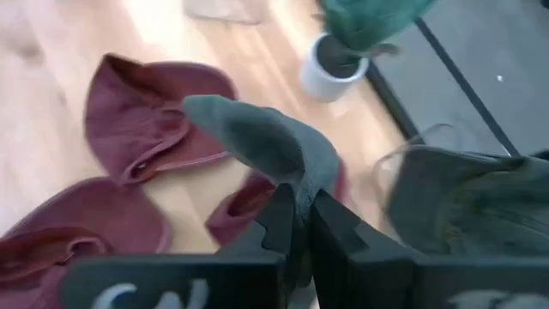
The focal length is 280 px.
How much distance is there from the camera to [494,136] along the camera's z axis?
1.629 meters

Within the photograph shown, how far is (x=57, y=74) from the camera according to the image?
0.423 metres

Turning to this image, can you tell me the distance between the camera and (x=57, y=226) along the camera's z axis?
34.9 cm

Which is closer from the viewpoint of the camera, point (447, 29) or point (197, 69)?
point (197, 69)

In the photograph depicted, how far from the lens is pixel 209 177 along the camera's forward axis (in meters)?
0.427

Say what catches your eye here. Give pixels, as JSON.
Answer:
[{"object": "grey-green hat", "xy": [257, 141]}]

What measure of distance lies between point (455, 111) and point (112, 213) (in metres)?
1.822

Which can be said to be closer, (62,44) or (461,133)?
(62,44)

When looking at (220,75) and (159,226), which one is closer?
(159,226)

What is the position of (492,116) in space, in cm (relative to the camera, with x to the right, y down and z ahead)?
(132.3, -22.4, 166.6)

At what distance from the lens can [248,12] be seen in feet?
1.694

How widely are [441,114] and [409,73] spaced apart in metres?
0.302

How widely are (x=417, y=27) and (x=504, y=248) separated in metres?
1.756

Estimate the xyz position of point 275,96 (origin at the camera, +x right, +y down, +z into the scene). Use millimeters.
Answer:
(3, -99, 484)

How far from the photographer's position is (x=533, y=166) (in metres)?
0.324

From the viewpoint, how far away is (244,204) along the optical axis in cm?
37.1

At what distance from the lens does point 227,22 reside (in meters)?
0.503

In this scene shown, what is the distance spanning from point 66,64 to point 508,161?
63.5cm
